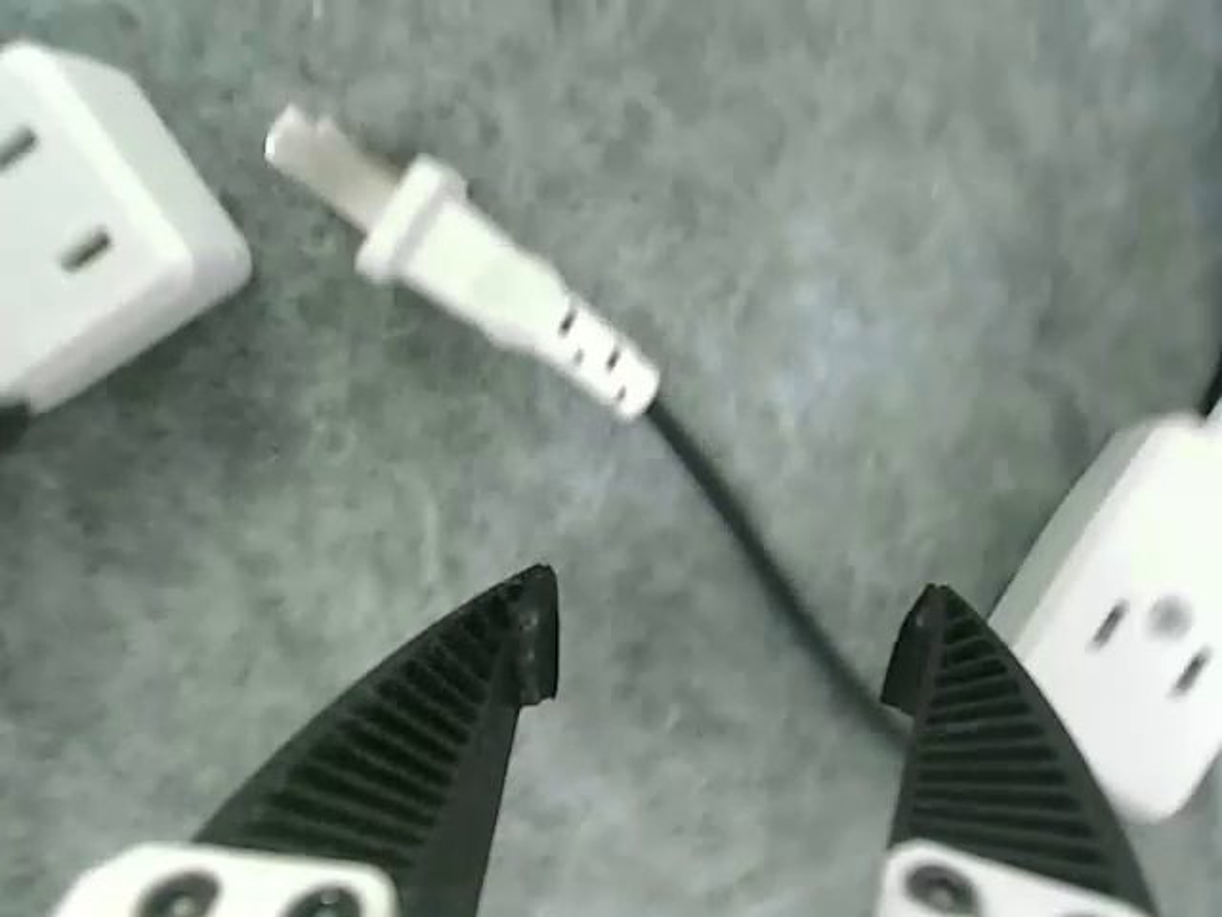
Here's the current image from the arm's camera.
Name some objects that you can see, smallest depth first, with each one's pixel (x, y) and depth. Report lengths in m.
- white power plug: [111, 239]; 0.094 m
- white power plug: [421, 224]; 0.100 m
- white power plug: [1116, 612]; 0.122 m

